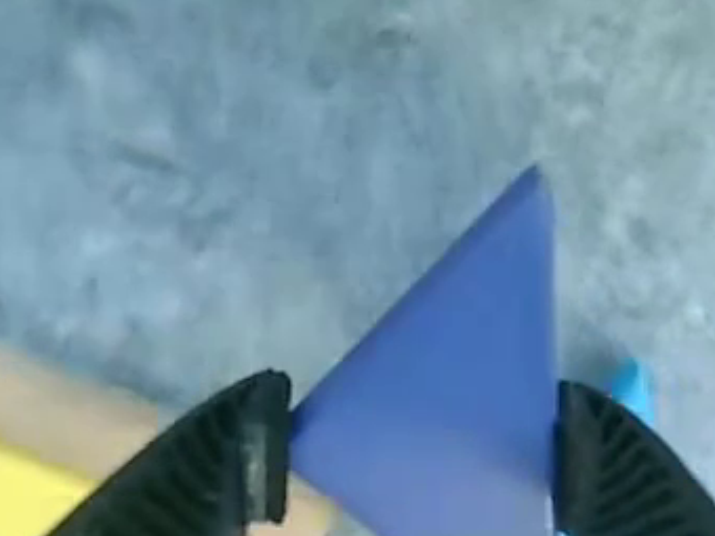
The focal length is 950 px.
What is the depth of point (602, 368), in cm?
14.9
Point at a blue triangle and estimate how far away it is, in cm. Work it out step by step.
Position in the image: (425, 436)
Endpoints: (295, 418), (553, 416)
Size in the image = √((553 − 295)² + (418 − 416)²) = 258 px
Real size ≈ 3.1 cm
Depth = focal length × real size / size in the image = 950 × 3.1 / 258 = 11.4 cm
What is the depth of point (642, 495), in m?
0.10
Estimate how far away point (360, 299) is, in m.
0.14
